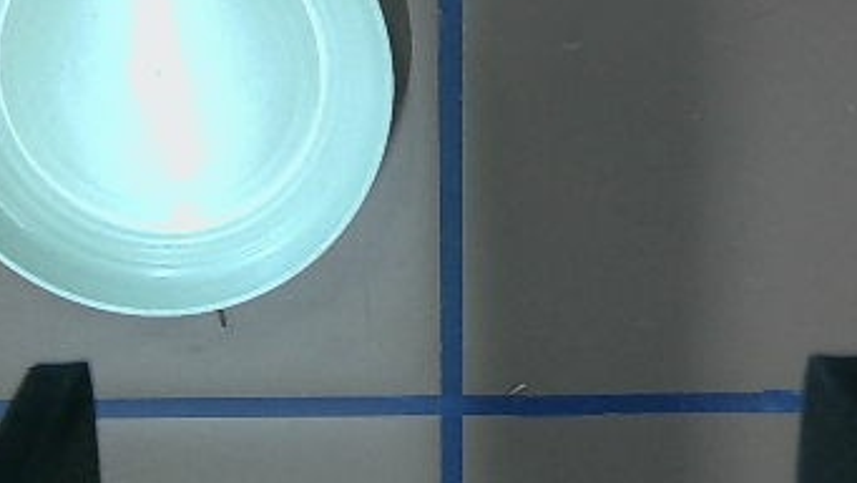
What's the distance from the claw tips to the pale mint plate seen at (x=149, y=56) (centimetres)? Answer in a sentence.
The pale mint plate is located 34.3 centimeters from the end effector's fingertips.
